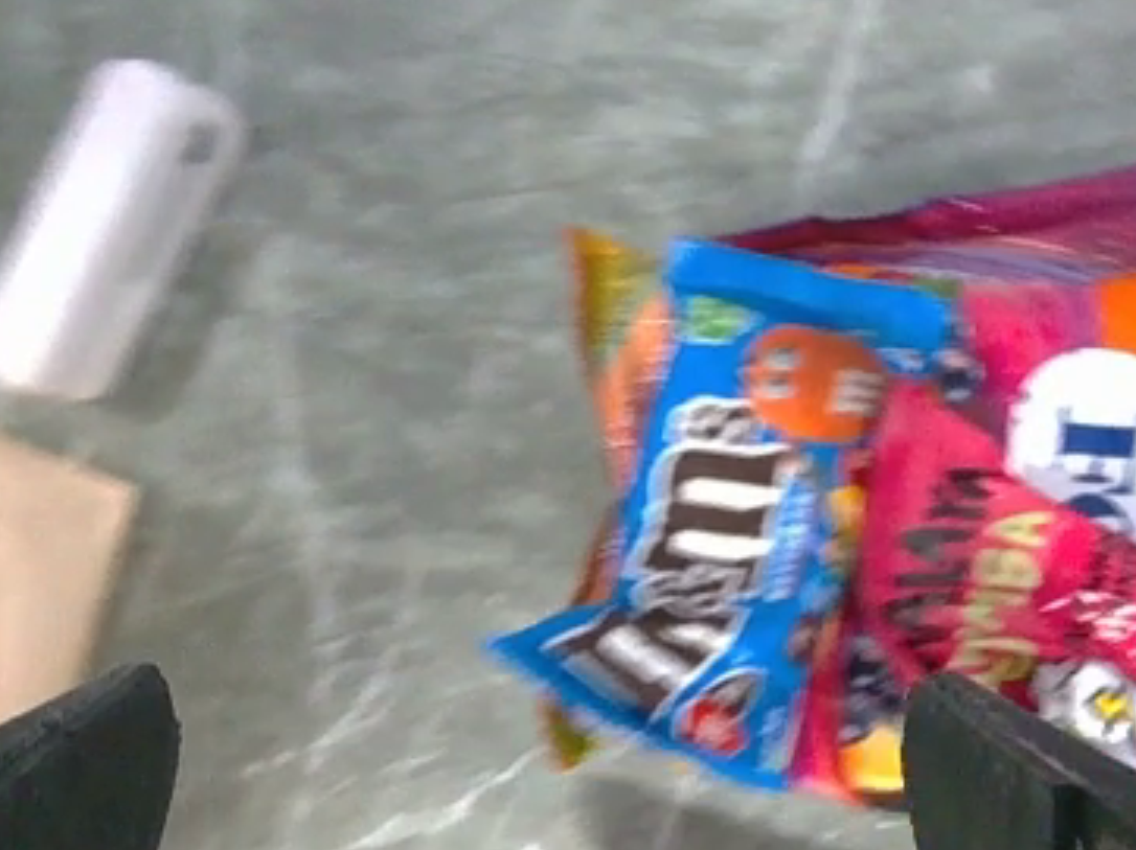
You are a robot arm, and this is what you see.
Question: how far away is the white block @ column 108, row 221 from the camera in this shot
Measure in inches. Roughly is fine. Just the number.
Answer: 14

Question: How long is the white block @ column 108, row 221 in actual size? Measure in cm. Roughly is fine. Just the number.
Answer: 11

